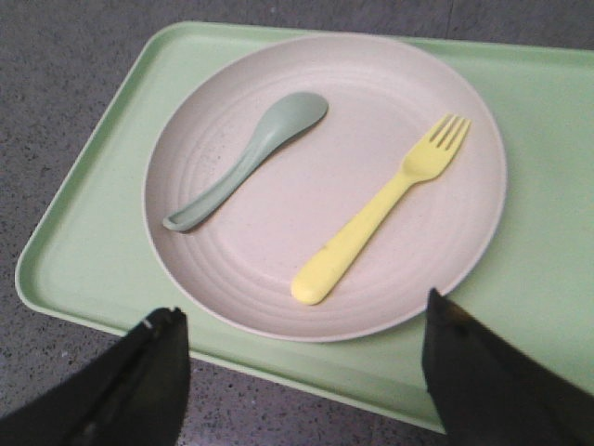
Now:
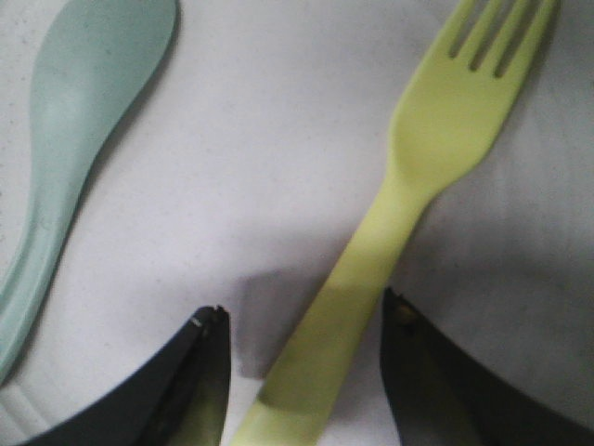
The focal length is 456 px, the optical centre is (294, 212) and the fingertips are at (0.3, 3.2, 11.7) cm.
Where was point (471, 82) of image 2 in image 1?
[436, 150]
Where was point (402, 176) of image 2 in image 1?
[404, 172]
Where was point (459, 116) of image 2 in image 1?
[430, 159]
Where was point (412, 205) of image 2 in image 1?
[406, 183]
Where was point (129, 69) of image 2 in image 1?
[302, 120]
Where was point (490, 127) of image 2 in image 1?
[441, 165]
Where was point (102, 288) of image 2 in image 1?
[256, 200]
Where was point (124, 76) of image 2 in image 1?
[298, 123]
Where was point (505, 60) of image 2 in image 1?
[449, 145]
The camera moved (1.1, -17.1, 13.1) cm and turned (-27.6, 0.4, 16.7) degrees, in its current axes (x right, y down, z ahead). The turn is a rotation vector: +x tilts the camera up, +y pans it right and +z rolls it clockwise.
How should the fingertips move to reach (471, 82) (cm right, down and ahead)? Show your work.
Match in image 1: (436, 150)
Lens distortion: small
Corrected for the turn = (436, 150) rotated by (27.6, -0.4, -16.7) degrees = (399, -160)
Disparity in y = -160 - 82 = -242 px
Pixels from centre = -160 - 212 = -372 px
Depth = (focal length * move down - pixels from centre * move ahead) / disparity = (456 * (-17.1) - (-372) * 13.1) / (-242) = (-7797.6 - (-4873.2)) / (-242) = -2924.4 / (-242) = 12.1 cm
Right of the camera = (x - centre x) * depth / focal length = (471 - 294) * 12.1 / 456 = 4.7 cm
Down from the camera = (y - centre y) * depth / focal length = (82 - 212) * 12.1 / 456 = -3.4 cm
From the fingertips = (right, down, depth) - fingertips = (4.7, -3.4, 12.1) - (0.3, 3.2, 11.7) = (4.4, -6.6, 0.4) cm
Between the fingers? no
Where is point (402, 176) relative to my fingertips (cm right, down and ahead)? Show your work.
Match in image 1: (404, 172)
Lens distortion: small
Corrected for the turn = (404, 172) rotated by (27.6, -0.4, -16.7) degrees = (366, -115)
Disparity in y = -115 - 176 = -291 px
Pixels from centre = -115 - 212 = -327 px
Depth = (focal length * move down - pixels from centre * move ahead) / disparity = (456 * (-17.1) - (-327) * 13.1) / (-291) = (-7797.6 - (-4283.7)) / (-291) = -3513.9 / (-291) = 12.1 cm
Right of the camera = (x - centre x) * depth / focal length = (402 - 294) * 12.1 / 456 = 2.9 cm
Down from the camera = (y - centre y) * depth / focal length = (176 - 212) * 12.1 / 456 = -1.0 cm
From the fingertips = (right, down, depth) - fingertips = (2.9, -1.0, 12.1) - (0.3, 3.2, 11.7) = (2.6, -4.2, 0.4) cm
Between the fingers? no
